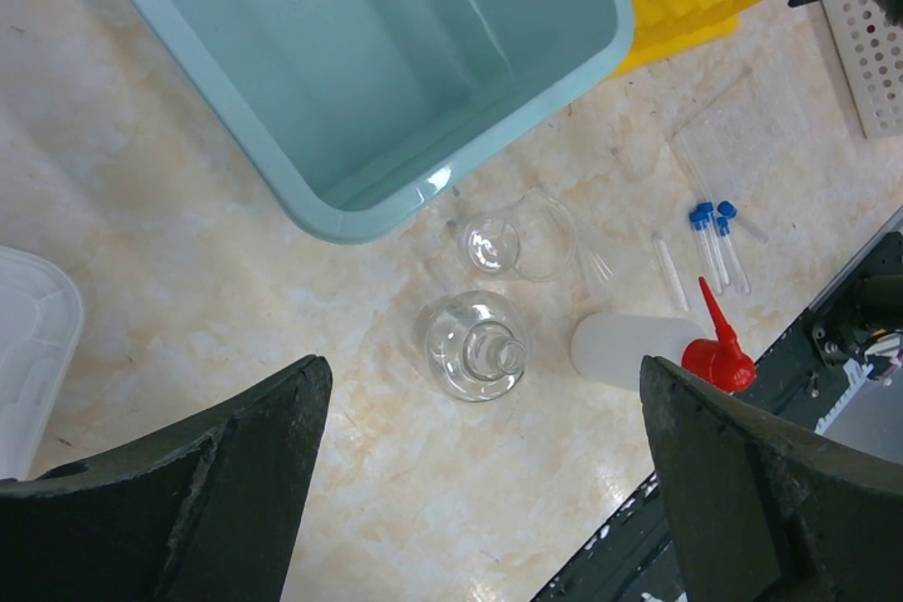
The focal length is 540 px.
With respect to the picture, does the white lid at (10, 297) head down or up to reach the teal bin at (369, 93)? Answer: Up
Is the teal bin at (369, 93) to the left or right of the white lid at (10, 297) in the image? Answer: Right
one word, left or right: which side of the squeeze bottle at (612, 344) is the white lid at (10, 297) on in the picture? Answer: Left
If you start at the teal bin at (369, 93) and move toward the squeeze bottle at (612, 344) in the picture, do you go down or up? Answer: Down
